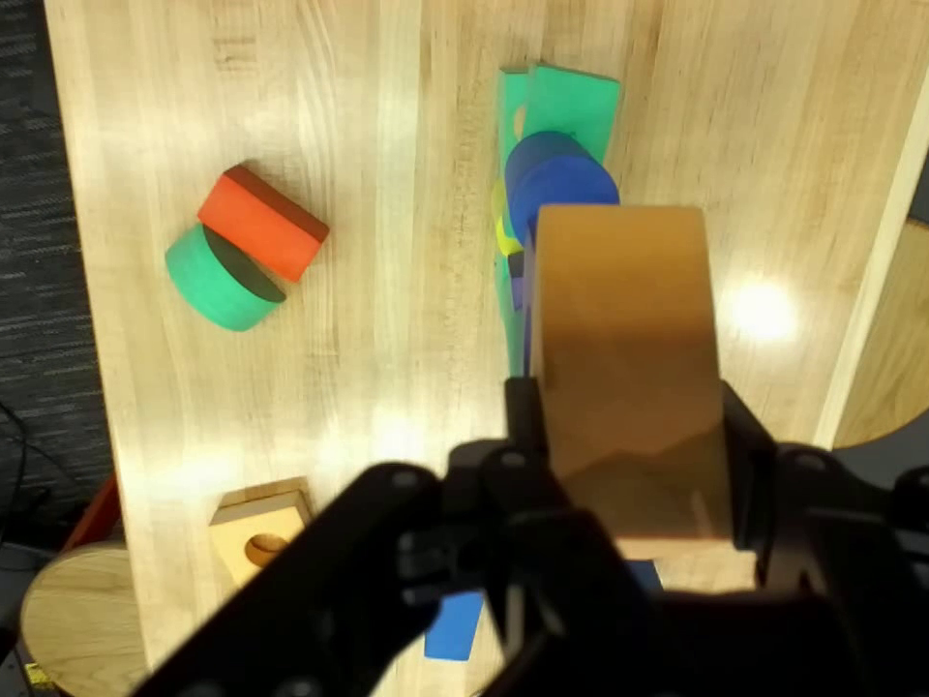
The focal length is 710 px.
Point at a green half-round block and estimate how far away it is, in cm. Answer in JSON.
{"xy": [224, 284], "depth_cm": 47.8}
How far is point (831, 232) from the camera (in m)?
0.54
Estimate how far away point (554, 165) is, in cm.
24.0
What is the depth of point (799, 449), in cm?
13.1
